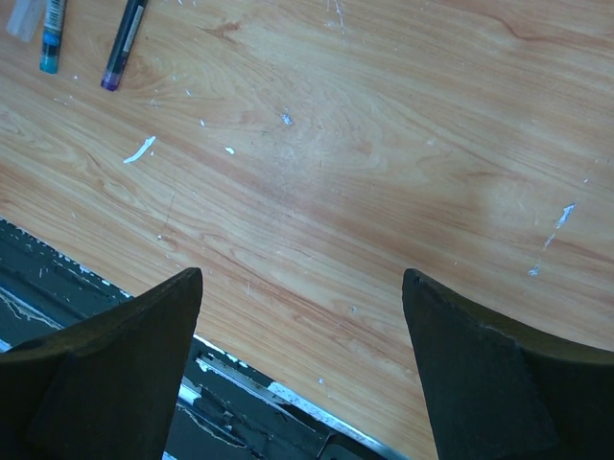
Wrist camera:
[request] For this frame, decide whether the end effector is aligned with the white scrap at pixel (150, 141) to within 0.05 metres.
1) Yes
2) No
[reply] 2)
[request] Along the line the hand is pointing, how far ahead of the fingertips does the dark purple pen at pixel (120, 48) lie?
1) 0.731 metres
2) 0.444 metres
3) 0.270 metres
4) 0.164 metres
[reply] 4)
[request] Which side would I find the teal-ended pen at pixel (54, 18) on relative to my fingers, left or right?
1) left
2) right
[reply] 1)
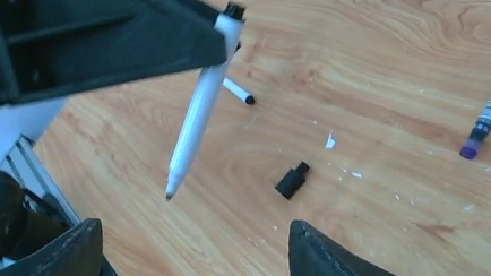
[request] Along the line the hand is pointing, how far ahead of the fingertips does the white pen at pixel (230, 22) lie?
1) 0.181 metres
2) 0.057 metres
3) 0.102 metres
[reply] 2)
[request] Which side would I find the white pen at pixel (230, 22) on relative to my fingers, left or right?
1) right
2) left
[reply] 1)
